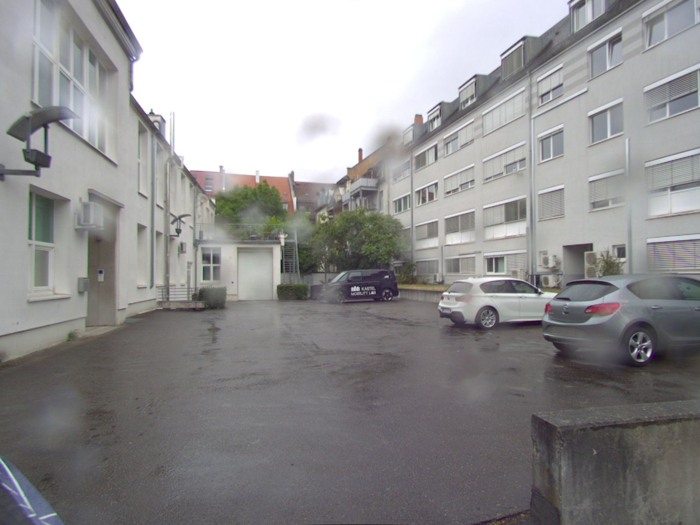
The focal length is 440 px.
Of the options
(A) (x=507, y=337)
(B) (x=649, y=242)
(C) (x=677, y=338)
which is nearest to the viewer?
(C) (x=677, y=338)

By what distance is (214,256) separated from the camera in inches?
1306

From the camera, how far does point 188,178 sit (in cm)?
2775

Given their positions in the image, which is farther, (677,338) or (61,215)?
(61,215)

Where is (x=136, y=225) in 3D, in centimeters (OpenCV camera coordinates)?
(-829, -141, 1715)

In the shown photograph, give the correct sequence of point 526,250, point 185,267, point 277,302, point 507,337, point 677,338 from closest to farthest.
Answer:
point 677,338 → point 507,337 → point 526,250 → point 185,267 → point 277,302

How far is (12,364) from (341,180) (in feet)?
172

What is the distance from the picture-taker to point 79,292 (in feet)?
34.3

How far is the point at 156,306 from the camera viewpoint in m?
18.3

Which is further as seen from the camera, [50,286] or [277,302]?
[277,302]

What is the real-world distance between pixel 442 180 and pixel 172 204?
65.4 feet

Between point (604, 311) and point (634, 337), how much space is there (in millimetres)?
560

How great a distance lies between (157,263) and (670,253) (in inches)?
867

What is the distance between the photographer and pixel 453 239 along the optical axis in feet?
107

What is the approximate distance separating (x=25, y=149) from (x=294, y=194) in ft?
231

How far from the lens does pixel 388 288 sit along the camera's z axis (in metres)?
26.0

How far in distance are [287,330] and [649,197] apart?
15.7m

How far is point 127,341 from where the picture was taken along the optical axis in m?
10.2

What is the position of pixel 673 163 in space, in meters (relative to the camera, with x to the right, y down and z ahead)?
(12.55, -3.73, 16.68)

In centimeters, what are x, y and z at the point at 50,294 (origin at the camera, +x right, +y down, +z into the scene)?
(-654, 68, 968)

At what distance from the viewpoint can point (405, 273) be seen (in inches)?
1408

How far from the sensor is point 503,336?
38.5ft

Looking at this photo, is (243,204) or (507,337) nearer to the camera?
(507,337)
